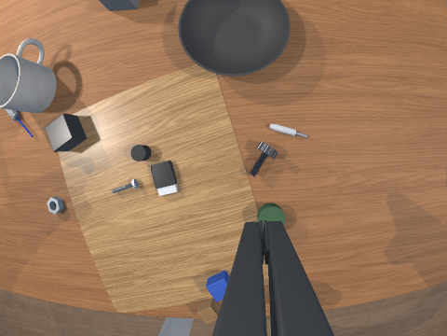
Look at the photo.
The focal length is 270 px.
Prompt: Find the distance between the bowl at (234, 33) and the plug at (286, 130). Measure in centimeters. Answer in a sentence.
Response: The 3D distance between the bowl at (234, 33) and the plug at (286, 130) comes to 16.1 centimeters.

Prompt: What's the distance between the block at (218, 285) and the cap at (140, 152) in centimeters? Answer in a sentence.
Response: distance from the block at (218, 285) to the cap at (140, 152) is roughly 21.8 centimeters

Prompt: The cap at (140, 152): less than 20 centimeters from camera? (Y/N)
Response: N.

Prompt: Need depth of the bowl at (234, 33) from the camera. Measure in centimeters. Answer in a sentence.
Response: The photo places the bowl at (234, 33) at a depth of 36.8 centimeters.

